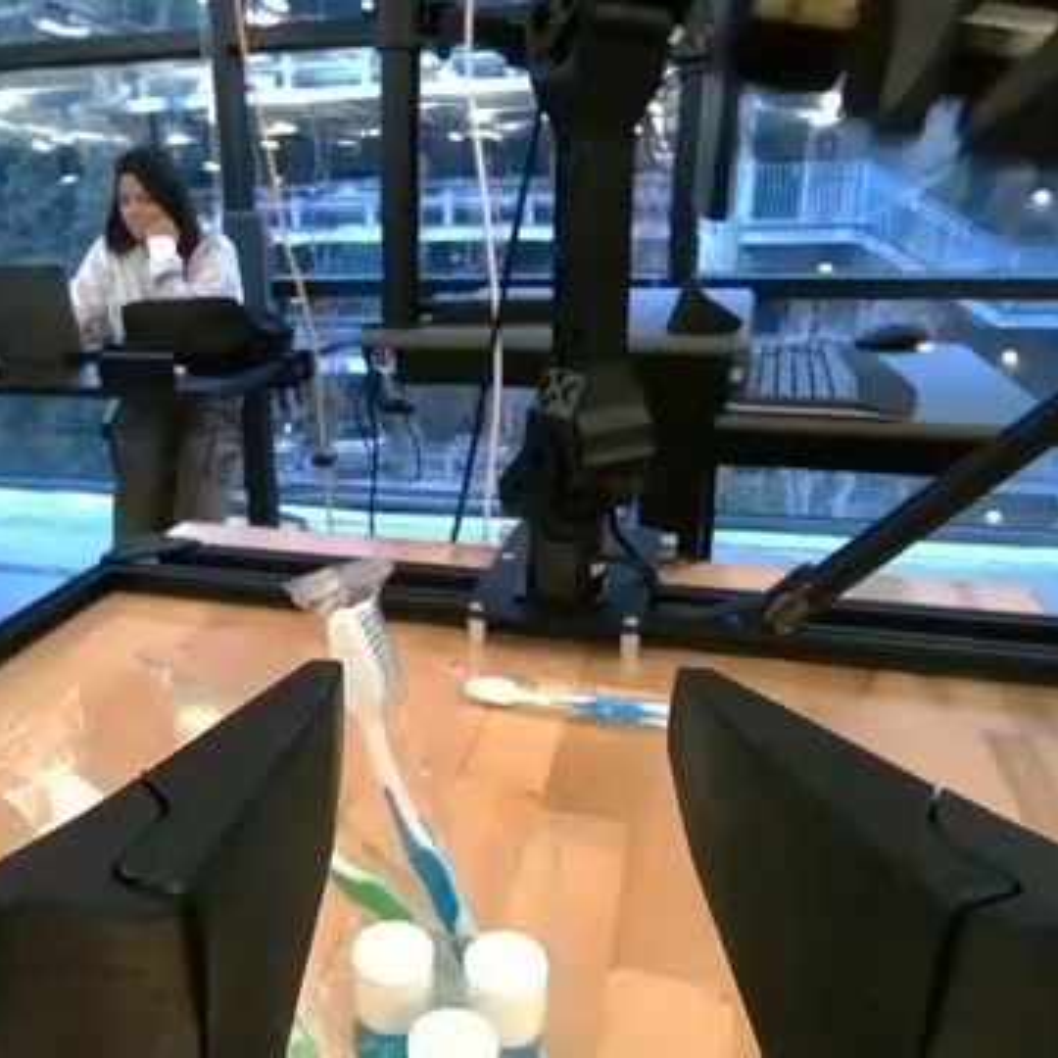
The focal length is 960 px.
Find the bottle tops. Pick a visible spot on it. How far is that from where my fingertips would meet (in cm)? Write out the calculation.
Where the fingertips would meet: pixel (505, 704), depth ≈ 11.0 cm
Bottle tops: pixel (424, 985), depth ≈ 26.0 cm
Ahead = object depth - fingertip depth = 26.0 - 11.0 = 15.0 cm
Right of the fingertips ≈ -0.8 cm
Down from the fingertips ≈ 10.4 cm
Total distance = sqrt(ahead^2 + right^2 + down^2) = sqrt(15.0^2 + (-0.8)^2 + 10.4^2) = 18.3 cm
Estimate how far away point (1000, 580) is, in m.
0.727
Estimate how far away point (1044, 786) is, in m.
0.497
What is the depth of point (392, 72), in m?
1.117
